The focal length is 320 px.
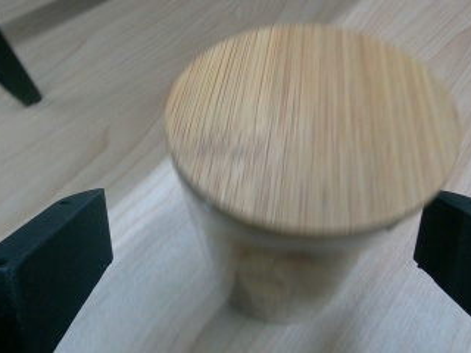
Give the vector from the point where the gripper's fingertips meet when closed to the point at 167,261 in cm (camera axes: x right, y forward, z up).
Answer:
(-4.7, 6.2, -3.9)

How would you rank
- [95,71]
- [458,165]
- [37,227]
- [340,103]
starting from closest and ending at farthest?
[37,227]
[340,103]
[458,165]
[95,71]

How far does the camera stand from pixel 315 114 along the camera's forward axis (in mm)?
94

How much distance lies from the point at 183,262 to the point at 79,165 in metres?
0.101

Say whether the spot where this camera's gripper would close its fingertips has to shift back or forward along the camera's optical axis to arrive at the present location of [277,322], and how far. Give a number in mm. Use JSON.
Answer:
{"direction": "forward", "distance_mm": 40}

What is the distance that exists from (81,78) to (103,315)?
194mm

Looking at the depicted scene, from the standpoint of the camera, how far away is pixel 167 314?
0.526 feet

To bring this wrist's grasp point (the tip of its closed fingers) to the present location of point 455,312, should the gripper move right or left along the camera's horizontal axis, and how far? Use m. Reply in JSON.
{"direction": "right", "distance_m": 0.101}

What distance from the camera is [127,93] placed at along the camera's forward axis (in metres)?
0.251

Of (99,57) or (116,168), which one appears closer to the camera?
(116,168)

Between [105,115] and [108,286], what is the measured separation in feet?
0.424

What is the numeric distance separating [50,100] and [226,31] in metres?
0.165

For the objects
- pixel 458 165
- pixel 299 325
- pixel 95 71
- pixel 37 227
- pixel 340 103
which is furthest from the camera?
pixel 95 71

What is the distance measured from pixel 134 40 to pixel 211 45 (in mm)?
72

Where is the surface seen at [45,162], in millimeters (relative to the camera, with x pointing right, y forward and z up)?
(-128, 213, 9)

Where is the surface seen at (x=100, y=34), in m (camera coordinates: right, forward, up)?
(-0.128, 0.300, 0.135)

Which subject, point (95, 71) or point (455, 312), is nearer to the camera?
point (455, 312)

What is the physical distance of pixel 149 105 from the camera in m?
0.244

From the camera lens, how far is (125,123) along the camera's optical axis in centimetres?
23.3

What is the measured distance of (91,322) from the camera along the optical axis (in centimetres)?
15.8

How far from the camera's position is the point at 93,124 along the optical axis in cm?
23.4

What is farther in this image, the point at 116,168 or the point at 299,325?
the point at 116,168

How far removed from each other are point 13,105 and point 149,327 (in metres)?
0.205

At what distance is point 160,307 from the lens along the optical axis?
0.162 meters

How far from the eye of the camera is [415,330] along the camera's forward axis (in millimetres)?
154

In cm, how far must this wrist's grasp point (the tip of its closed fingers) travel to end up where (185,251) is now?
8.2

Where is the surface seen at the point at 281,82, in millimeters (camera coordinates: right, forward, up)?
(15, 102, 30)
